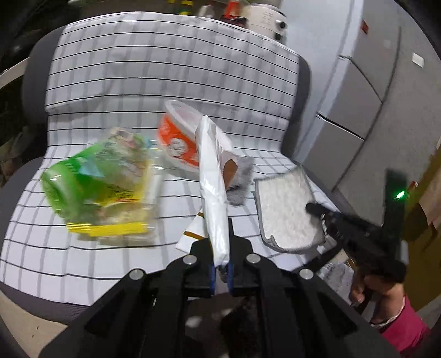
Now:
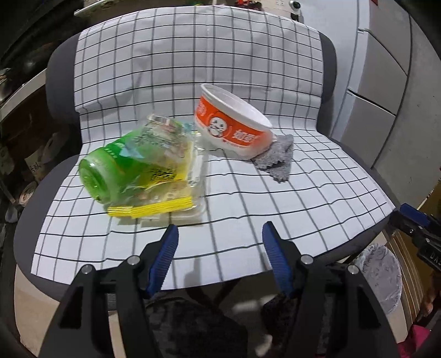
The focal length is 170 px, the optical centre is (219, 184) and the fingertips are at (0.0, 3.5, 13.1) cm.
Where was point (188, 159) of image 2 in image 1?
[145, 178]
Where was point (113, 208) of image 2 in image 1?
[72, 223]
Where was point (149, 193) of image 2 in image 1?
[107, 211]
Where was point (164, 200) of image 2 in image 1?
[121, 220]
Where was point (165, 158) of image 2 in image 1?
[123, 177]
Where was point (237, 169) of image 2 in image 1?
[193, 191]
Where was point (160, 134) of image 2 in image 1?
[121, 151]
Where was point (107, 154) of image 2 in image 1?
[67, 170]
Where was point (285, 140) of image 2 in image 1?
[244, 163]
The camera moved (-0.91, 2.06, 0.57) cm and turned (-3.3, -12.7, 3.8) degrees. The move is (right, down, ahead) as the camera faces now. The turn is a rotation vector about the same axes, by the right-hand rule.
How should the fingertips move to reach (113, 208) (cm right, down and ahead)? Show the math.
Same point in image 1: (72, 223)
Lens distortion: too large to triangulate
Depth by eye ~ 18.2 cm
Right of the camera ~ -13.3 cm
Down from the camera ~ 2.9 cm
From the fingertips = (right, down, depth) - fingertips = (-13.3, 2.9, 18.2) - (0.0, 3.5, 13.1) = (-13.3, -0.6, 5.1) cm
Would the fingertips close on that exact spot? no
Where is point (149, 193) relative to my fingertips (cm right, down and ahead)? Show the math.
Same point in image 1: (107, 211)
Lens distortion: too large to triangulate
Depth by eye ~ 19.8 cm
Right of the camera ~ -8.6 cm
Down from the camera ~ 1.0 cm
From the fingertips = (right, down, depth) - fingertips = (-8.6, 1.0, 19.8) - (0.0, 3.5, 13.1) = (-8.6, -2.5, 6.7) cm
Would the fingertips close on that exact spot? no
